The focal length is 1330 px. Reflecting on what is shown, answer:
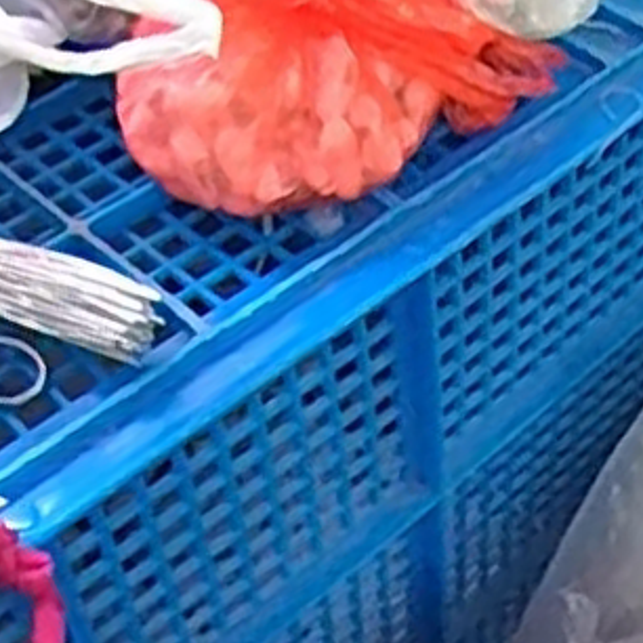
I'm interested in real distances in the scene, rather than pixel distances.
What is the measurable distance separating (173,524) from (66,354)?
0.248ft

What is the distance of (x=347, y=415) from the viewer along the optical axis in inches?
21.31

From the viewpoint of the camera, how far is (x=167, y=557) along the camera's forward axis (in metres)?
0.507

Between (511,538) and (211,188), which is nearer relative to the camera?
(211,188)

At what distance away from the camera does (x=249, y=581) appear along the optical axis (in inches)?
21.61

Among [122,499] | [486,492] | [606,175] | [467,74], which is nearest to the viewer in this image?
[122,499]

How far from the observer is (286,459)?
52.7 centimetres

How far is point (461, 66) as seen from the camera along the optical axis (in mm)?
518

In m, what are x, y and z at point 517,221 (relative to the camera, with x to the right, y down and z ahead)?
(0.082, -0.042, 0.550)

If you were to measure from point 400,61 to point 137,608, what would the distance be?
229mm

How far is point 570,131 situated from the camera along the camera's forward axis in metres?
0.540

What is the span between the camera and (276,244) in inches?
20.20

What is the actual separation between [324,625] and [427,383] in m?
0.125

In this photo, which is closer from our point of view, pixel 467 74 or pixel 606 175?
pixel 467 74

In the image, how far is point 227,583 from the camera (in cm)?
54.1

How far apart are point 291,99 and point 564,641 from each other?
0.904 ft

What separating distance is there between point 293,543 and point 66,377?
0.137 m

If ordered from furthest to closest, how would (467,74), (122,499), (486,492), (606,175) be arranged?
(486,492), (606,175), (467,74), (122,499)

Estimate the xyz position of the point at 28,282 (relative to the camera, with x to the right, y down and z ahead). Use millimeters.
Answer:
(-103, -14, 471)

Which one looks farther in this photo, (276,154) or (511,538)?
(511,538)

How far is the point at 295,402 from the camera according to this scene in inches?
20.14

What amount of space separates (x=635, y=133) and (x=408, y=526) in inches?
7.97

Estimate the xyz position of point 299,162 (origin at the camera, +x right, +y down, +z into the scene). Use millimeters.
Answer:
(-8, -58, 485)
